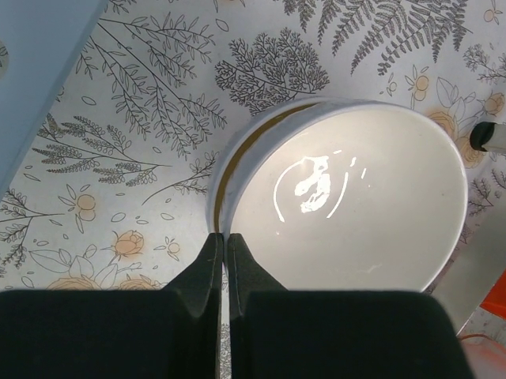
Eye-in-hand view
(1) To get the white bowl @ [339, 185] out of the picture by the shortest sideways route, do I slide it left or right?
Solution: right
(2) Suppose the planner mirrors the frame horizontally. Which side, right or left, holds the white bowl @ [339, 185]?
Solution: left
